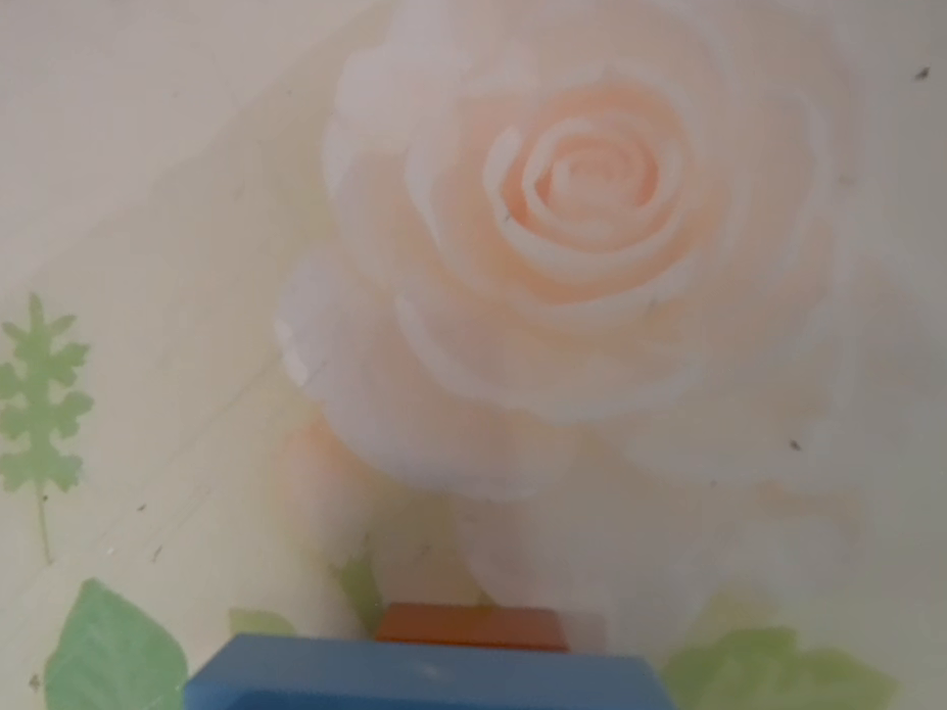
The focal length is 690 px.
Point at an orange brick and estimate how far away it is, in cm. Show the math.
Pixel: (416, 620)
Opposite edges: (381, 620), (561, 631)
Size in pixels = √((561 - 381)² + (631 - 620)²) = 180 px
Real size ≈ 3.4 cm
Distance = focal length × real size / size in pixels = 690 × 3.4 / 180 = 13.0 cm
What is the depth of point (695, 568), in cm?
12.5
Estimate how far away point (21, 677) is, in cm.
13.9
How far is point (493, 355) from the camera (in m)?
0.127
